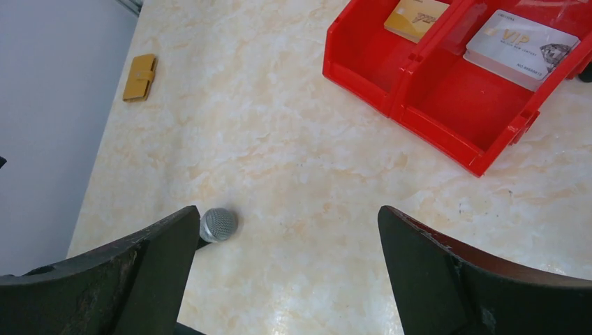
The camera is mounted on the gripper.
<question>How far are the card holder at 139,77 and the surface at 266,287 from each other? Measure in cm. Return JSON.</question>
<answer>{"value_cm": 53.7}</answer>
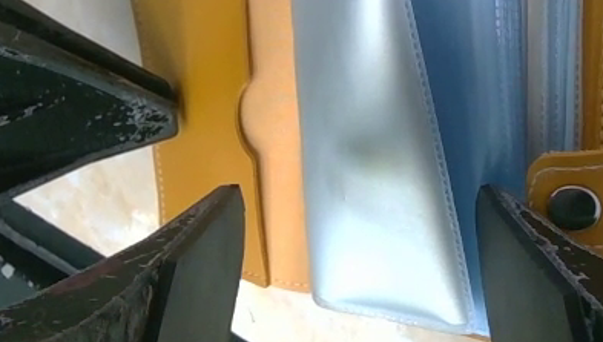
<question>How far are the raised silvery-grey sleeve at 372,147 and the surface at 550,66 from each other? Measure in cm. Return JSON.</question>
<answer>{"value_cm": 4.4}</answer>
